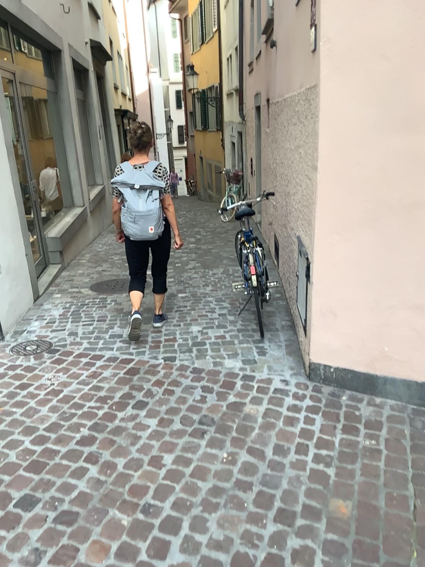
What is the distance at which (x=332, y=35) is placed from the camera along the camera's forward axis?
226cm

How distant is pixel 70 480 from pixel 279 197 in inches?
115

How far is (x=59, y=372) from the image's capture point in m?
2.96

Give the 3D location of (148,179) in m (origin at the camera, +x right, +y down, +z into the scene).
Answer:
(-0.44, -0.67, 3.23)

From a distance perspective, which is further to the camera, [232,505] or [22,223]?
[22,223]

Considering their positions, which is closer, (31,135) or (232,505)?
(232,505)

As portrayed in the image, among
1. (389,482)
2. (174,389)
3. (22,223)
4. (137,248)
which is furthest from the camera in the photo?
(22,223)

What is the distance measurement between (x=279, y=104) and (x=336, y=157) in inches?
61.0

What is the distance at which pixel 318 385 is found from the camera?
275 cm

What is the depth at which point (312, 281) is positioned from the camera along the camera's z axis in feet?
8.80

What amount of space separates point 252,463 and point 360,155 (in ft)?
5.22

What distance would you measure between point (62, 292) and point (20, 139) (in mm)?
1474

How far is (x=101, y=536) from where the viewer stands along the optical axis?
1.81 metres

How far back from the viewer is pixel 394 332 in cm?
257

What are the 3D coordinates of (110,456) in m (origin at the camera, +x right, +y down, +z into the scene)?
(-0.48, 0.85, 2.23)

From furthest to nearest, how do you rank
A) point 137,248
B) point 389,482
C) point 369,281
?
point 137,248 → point 369,281 → point 389,482

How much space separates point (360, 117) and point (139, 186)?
5.08 ft

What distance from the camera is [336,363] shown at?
282 centimetres

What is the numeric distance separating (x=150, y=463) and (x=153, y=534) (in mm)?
393

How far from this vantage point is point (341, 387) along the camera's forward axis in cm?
272

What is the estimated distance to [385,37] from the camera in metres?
2.15

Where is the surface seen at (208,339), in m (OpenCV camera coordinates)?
(-0.03, 0.45, 3.41)

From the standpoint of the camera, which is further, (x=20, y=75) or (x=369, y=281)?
(x=20, y=75)
